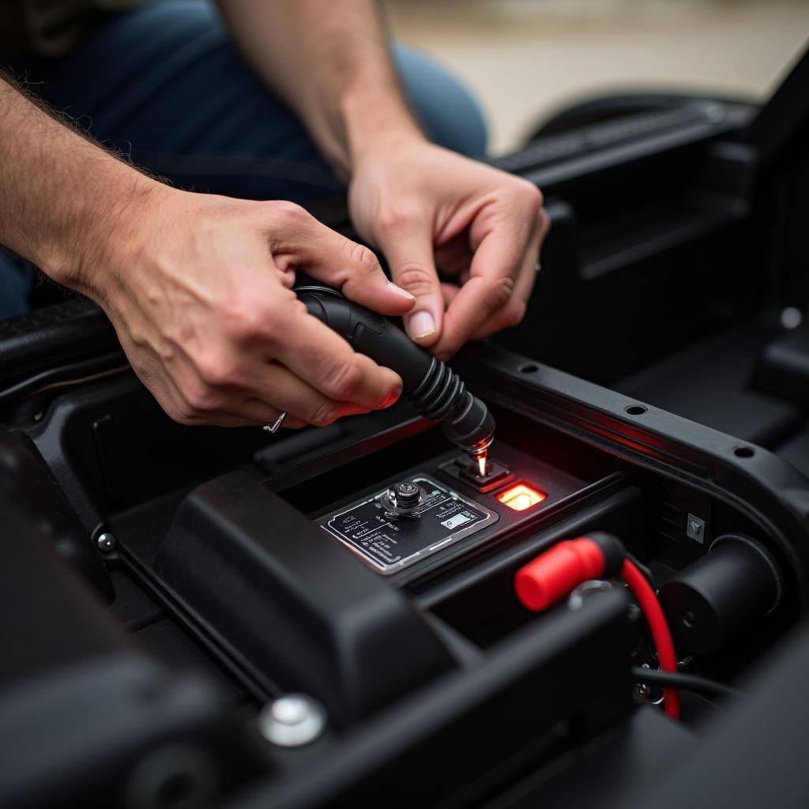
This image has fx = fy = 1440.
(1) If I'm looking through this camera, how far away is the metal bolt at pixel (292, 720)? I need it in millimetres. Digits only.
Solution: 523
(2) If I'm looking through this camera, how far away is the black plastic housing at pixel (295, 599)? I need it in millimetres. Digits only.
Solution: 552
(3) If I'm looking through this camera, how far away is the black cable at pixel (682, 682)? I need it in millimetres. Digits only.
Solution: 603
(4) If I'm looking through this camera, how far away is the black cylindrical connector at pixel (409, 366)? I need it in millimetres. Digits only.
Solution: 663
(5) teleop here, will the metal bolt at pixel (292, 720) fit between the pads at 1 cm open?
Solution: No.
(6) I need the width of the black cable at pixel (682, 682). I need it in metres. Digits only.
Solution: 0.006
